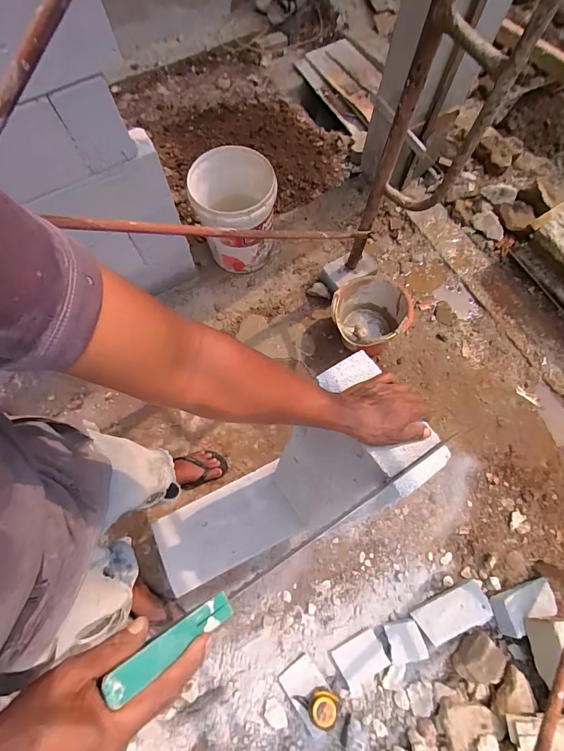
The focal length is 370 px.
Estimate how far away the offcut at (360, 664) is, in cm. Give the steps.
Edge pixels: (339, 672), (382, 645)
Real span ≈ 14.5 cm
Span in pixels = sqrt((382 - 339)^2 + (672 - 645)^2) = 51 px
Depth = focal length * real span / span in pixels = 370 * 14.5 / 51 = 105.2 cm
